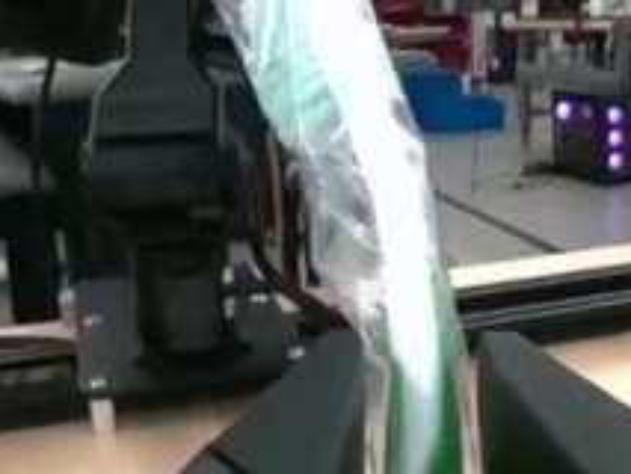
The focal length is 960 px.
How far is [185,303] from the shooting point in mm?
531

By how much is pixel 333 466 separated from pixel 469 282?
615 millimetres

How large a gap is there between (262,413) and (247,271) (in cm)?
51.7

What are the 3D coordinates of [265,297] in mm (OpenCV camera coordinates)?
(-31, 37, 599)

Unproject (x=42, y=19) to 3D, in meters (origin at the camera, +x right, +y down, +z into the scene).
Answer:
(-0.064, -0.051, 0.225)

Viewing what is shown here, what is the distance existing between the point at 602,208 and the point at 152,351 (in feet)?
13.577

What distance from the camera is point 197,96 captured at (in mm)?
500

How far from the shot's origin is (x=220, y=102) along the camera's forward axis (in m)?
0.500

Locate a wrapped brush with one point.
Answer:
[374, 336]

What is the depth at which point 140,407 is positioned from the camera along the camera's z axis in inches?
20.67

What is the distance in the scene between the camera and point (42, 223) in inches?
36.14

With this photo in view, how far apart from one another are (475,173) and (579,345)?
470.2cm

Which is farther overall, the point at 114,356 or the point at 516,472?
the point at 114,356

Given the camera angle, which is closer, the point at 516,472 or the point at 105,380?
the point at 516,472

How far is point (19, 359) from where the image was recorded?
0.564 m

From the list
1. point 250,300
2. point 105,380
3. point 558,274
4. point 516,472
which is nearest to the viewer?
point 516,472

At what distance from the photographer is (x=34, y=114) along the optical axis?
0.900 metres

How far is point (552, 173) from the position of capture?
5.144 m
